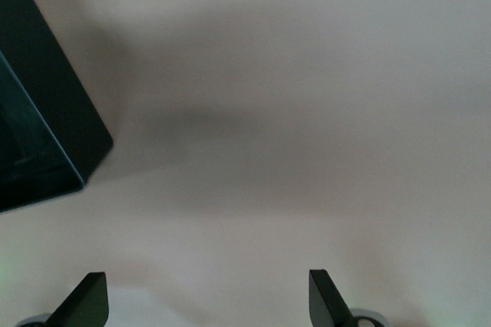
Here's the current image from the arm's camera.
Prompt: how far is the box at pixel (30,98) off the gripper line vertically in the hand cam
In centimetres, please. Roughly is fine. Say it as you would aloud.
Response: Up nine centimetres

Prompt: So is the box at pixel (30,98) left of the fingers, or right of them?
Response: Left

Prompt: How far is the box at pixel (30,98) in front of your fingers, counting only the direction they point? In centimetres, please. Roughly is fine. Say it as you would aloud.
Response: Twenty centimetres

